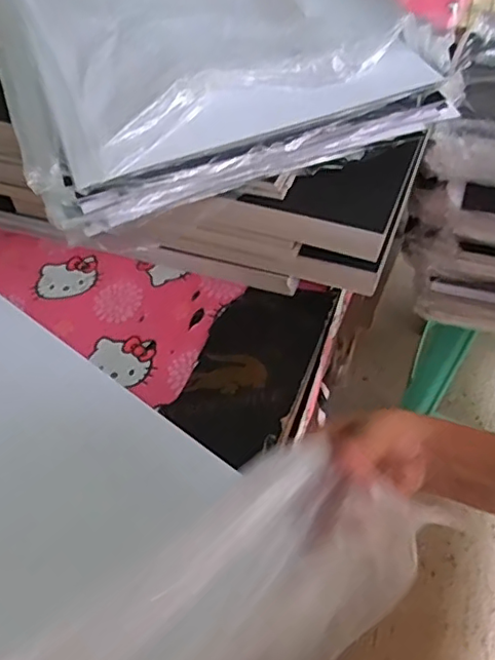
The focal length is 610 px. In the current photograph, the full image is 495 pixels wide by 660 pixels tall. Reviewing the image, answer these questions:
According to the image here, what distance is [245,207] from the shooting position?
2.187 ft

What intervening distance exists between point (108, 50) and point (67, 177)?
0.738 ft

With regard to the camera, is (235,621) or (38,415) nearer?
(235,621)

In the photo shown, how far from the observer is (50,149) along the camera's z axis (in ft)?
1.941

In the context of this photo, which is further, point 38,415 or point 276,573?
point 38,415

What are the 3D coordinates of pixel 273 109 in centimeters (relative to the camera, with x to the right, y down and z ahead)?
(2.6, -22.3, 61.2)

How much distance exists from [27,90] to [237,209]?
0.859ft

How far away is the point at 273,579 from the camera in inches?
12.77

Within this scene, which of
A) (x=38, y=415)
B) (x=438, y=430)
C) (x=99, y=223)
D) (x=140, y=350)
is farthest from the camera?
(x=140, y=350)

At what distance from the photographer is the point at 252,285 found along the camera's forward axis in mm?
786

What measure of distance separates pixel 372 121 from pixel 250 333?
11.04 inches

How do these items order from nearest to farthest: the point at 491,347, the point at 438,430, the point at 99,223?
the point at 438,430, the point at 99,223, the point at 491,347

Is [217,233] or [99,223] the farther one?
[217,233]

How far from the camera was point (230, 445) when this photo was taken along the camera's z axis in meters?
0.640

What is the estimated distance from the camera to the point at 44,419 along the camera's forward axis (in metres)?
0.667

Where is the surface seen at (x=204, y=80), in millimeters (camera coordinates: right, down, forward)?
(-44, -258, 626)

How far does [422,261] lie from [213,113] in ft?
1.967

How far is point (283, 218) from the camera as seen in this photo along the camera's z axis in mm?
656

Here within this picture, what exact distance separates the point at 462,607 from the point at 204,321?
3.399 feet

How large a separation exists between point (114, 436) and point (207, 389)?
11.6 centimetres

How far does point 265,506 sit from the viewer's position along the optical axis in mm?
337

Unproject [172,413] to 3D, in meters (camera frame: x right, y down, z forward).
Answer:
(-0.084, 0.093, 0.673)

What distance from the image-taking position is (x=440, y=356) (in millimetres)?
1505
